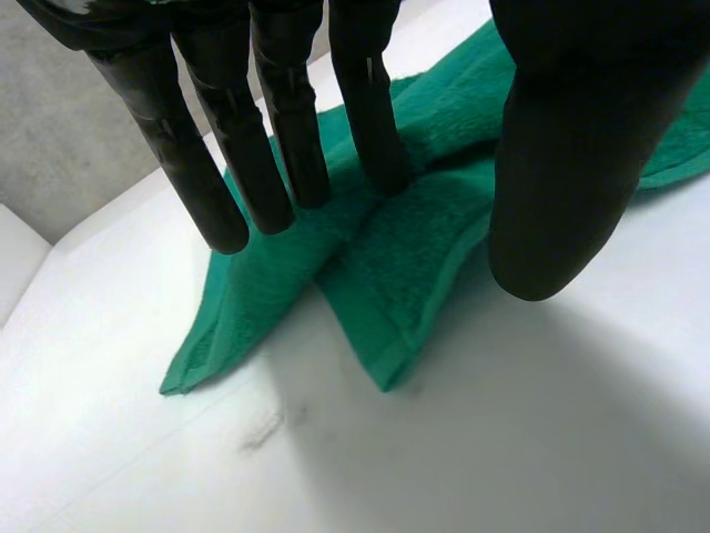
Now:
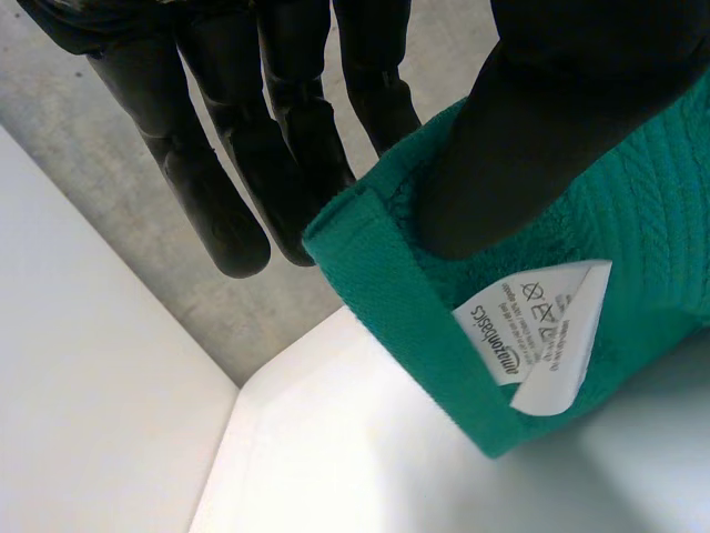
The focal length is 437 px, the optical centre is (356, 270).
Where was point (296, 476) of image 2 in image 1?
[95, 305]
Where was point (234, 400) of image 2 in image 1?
[45, 255]
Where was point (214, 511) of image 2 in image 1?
[9, 347]
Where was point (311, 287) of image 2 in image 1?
[129, 137]
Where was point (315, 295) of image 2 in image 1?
[136, 147]
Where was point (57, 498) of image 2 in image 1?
out of view
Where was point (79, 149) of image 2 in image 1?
out of view
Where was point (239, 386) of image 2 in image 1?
[51, 244]
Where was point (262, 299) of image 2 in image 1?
[71, 147]
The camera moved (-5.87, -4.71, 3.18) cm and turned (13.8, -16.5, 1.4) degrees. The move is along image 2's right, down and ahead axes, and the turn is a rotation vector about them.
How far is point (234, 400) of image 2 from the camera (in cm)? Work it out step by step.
Same point in image 1: (45, 255)
Lens distortion: small
With the camera's turn undone = (45, 255) rotated by (-13.8, 16.5, -1.4) degrees = (203, 362)
Shift in y = 362 − 400 = -38 px
Pixels from centre = 362 − 270 = 92 px
Depth = (focal length × move down − pixels from centre × move ahead) ÷ shift = (437 × (-4.71) − 92 × 3.18) ÷ (-38) = (-2058.27 − 292.56) ÷ (-38) = -2350.83 ÷ (-38) = 61.9 cm
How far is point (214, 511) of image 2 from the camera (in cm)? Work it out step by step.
Same point in image 1: (9, 347)
Lens distortion: small
With the camera's turn undone = (9, 347) rotated by (-13.8, 16.5, -1.4) degrees = (167, 447)
Shift in y = 447 − 511 = -64 px
Pixels from centre = 447 − 270 = 177 px
Depth = (focal length × move down − pixels from centre × move ahead) ÷ shift = (437 × (-4.71) − 177 × 3.18) ÷ (-64) = (-2058.27 − 562.86) ÷ (-64) = -2621.13 ÷ (-64) = 41.0 cm
